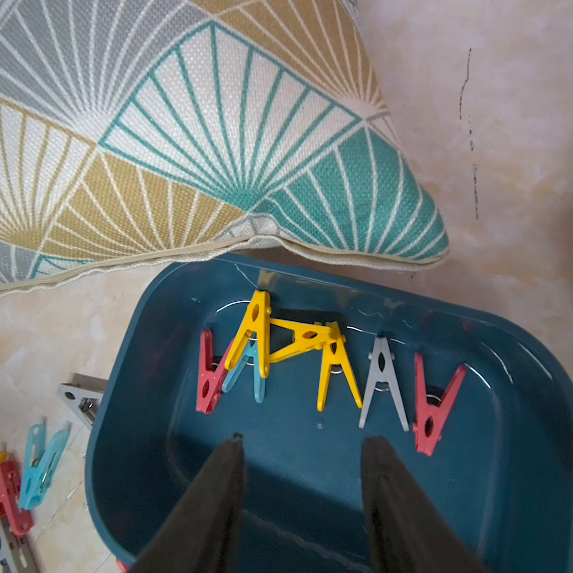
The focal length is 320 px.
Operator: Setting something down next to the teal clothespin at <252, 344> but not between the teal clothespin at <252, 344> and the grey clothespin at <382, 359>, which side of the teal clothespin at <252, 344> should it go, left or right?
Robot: Left.
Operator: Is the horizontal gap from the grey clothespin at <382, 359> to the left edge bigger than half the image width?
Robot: Yes.
